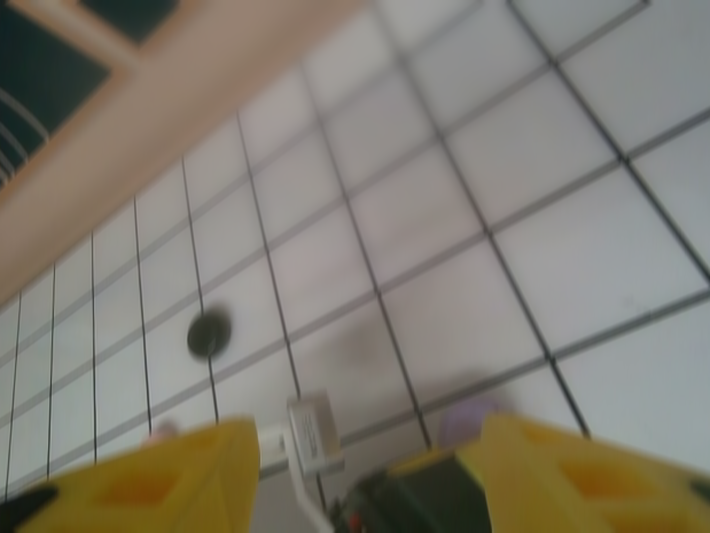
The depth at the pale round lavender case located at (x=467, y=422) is 28.8 cm.
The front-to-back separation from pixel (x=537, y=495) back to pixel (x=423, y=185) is 31.4 cm.
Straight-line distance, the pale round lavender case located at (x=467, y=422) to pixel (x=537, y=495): 23.8 cm.
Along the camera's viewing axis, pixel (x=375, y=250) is 38.6 cm out.
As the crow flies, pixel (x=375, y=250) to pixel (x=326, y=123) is 15.8 cm.
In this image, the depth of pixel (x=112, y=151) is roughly 59.0 cm.
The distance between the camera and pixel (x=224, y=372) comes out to 44.3 cm.
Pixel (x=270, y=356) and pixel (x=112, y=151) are 37.7 cm apart.
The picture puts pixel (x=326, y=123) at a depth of 46.1 cm.
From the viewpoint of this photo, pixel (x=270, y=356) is 41.6 cm away.
